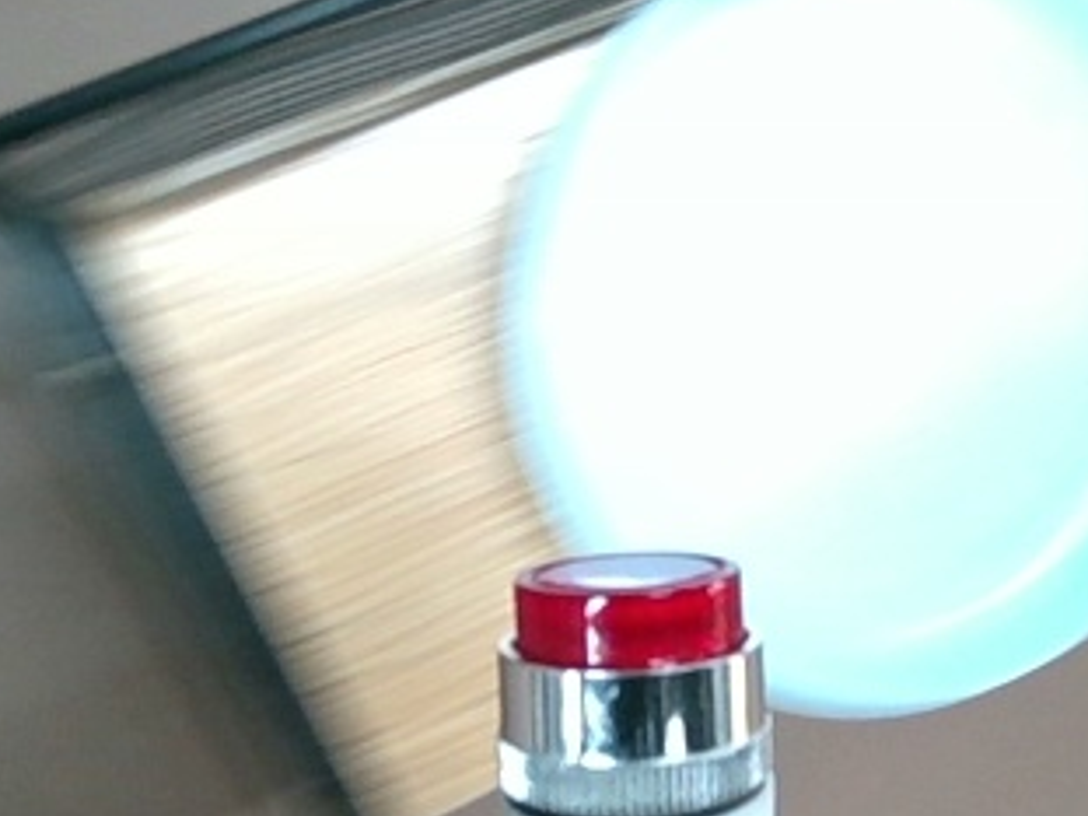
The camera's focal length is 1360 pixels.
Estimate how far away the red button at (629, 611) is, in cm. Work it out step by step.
Actual size ≈ 2.3 cm
Edges: (516, 611), (739, 611)
Size in pixels = 739 - 516 = 223 px
Depth = focal length * actual size / size in pixels = 1360 * 2.3 / 223 = 14.0 cm
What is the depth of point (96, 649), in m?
0.430
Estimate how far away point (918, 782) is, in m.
0.540
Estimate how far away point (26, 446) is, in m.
0.416
